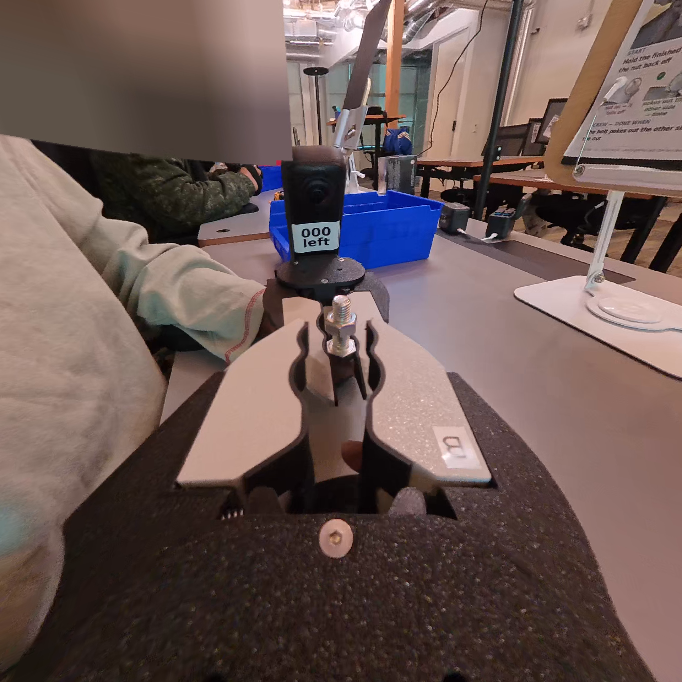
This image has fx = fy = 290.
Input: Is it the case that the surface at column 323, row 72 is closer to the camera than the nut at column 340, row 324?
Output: no
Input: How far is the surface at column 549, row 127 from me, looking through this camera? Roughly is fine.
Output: The surface at column 549, row 127 appears at a camera distance of 250 centimetres.
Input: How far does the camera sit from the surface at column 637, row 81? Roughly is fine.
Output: From where the picture was taken, the surface at column 637, row 81 is about 30 centimetres away.
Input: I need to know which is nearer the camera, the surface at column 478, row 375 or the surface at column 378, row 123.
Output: In the depth comparison of the surface at column 478, row 375 and the surface at column 378, row 123, the closer one is the surface at column 478, row 375.
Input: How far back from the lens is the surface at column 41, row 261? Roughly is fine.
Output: The surface at column 41, row 261 has a depth from the camera of 22 centimetres.
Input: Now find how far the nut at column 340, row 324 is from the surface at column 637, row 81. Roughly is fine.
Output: The 3D distance between the surface at column 637, row 81 and the nut at column 340, row 324 comes to 44 centimetres.
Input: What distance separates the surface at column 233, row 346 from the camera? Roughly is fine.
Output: The surface at column 233, row 346 sits 30 centimetres from the camera.
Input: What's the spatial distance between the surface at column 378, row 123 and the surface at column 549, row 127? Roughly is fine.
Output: The distance separating the surface at column 378, row 123 and the surface at column 549, row 127 is roughly 219 centimetres.
